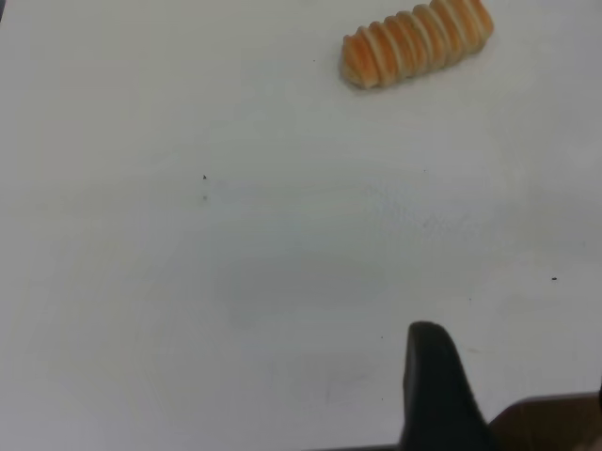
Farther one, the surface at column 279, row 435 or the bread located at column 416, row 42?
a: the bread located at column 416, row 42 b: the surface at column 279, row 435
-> a
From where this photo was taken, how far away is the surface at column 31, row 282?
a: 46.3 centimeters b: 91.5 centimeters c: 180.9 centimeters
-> a
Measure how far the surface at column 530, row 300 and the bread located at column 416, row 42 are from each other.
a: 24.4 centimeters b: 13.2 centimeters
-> a
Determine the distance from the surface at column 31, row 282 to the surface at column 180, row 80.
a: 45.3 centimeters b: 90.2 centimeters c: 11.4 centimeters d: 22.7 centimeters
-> d
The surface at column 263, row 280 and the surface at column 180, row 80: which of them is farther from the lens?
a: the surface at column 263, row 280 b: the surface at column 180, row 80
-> b
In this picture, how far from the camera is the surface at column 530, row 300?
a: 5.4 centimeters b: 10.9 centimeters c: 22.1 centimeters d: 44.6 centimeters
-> d
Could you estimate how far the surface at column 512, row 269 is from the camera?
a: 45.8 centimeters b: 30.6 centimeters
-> a
